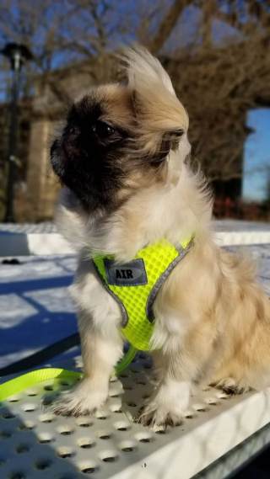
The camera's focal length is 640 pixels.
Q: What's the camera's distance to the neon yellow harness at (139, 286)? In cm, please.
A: 72.4 centimetres
